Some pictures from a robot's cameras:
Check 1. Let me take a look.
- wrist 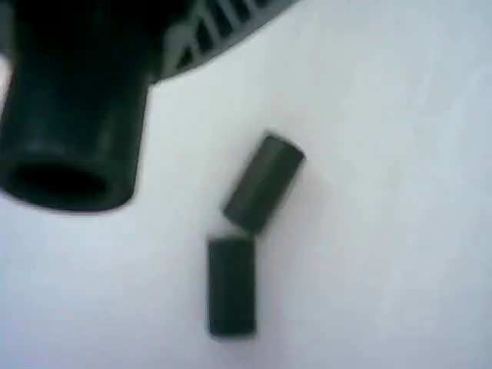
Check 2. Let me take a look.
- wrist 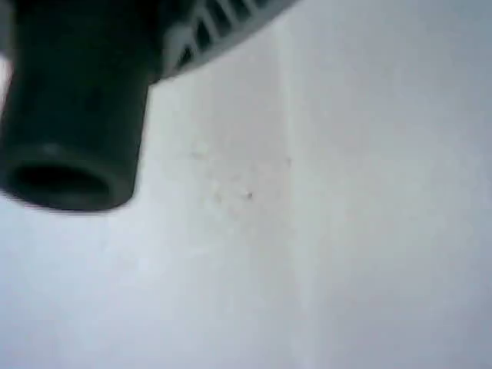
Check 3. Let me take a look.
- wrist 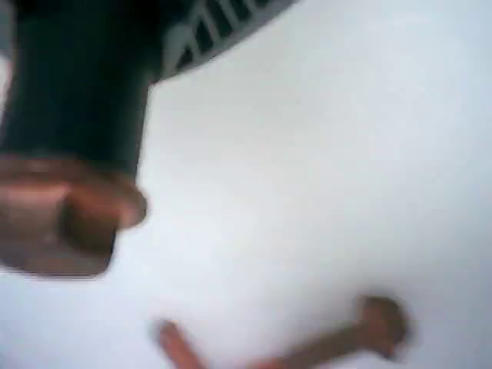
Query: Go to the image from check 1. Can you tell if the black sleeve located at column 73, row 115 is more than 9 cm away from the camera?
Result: no
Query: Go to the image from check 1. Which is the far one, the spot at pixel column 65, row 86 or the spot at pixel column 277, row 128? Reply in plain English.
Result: That would be the spot at pixel column 277, row 128.
